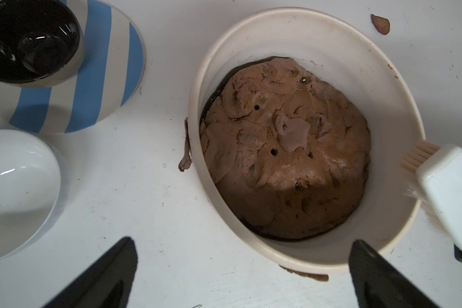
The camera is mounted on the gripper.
To center on the black bowl @ (x=22, y=34), the arm must translate left.
To line the gripper up with the striped plate @ (x=67, y=107), it needs to move 9.4 inches left.
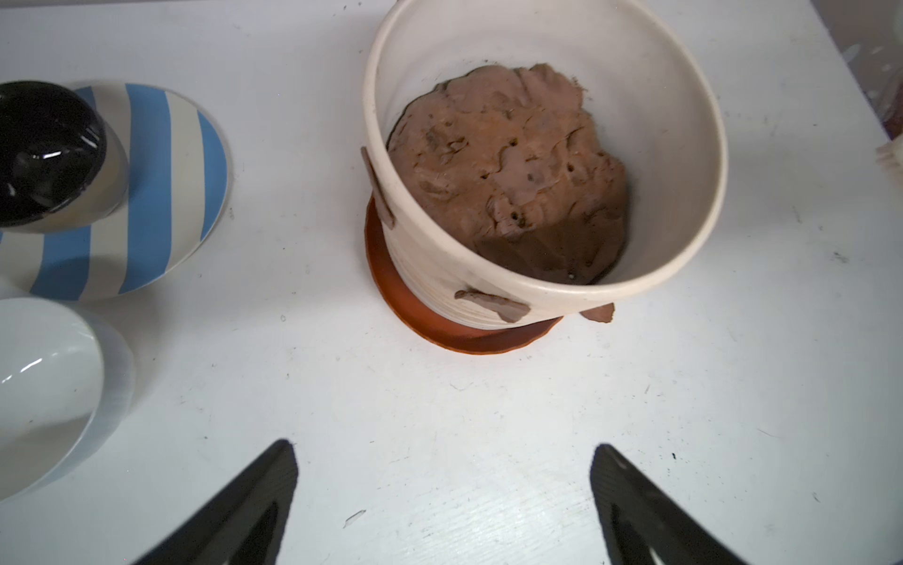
To center on the white bowl @ (x=603, y=42), the arm must translate right.
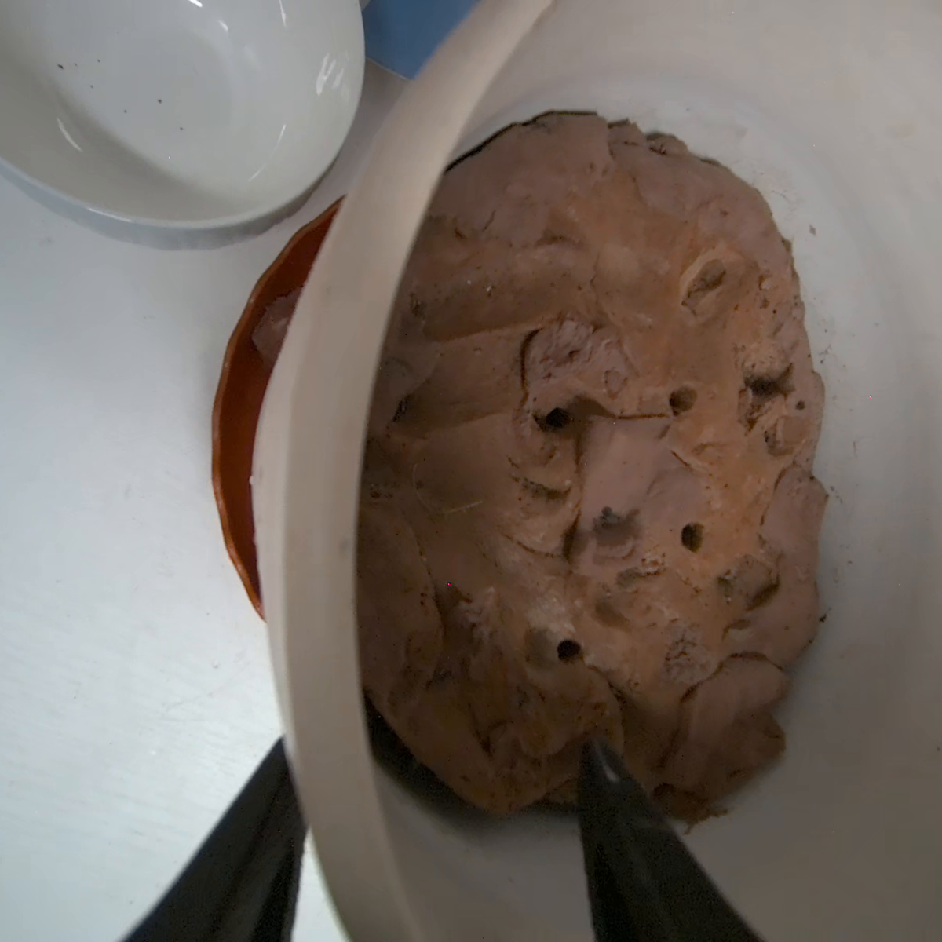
To center on the white bowl @ (x=167, y=115), the arm must translate left.
